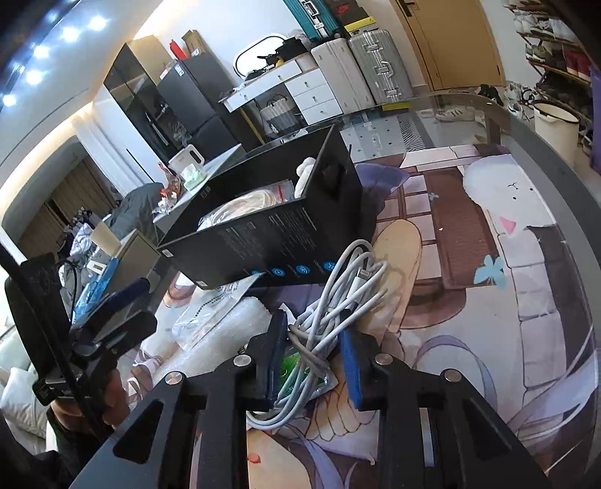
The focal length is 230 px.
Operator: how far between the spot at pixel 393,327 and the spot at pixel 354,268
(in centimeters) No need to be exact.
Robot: Around 4 cm.
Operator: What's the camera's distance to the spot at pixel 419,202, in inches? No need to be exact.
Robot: About 7 in from the camera.
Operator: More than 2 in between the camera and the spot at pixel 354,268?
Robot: Yep.
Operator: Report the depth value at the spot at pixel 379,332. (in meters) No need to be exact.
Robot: I'd say 0.13 m.
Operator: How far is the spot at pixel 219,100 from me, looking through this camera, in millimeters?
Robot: I'd estimate 1739 mm.
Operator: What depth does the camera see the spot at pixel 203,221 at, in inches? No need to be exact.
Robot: Around 9 in.
